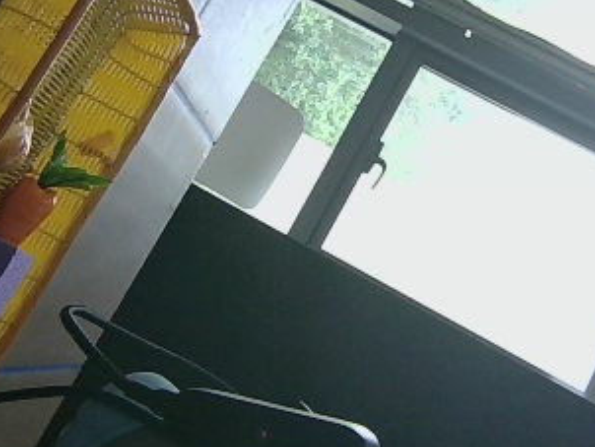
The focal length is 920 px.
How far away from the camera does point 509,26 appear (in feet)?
4.84

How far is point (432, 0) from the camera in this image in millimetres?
1486

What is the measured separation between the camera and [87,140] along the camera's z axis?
89.9 centimetres

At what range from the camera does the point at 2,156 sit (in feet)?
2.28

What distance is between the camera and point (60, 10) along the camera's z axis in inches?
25.74
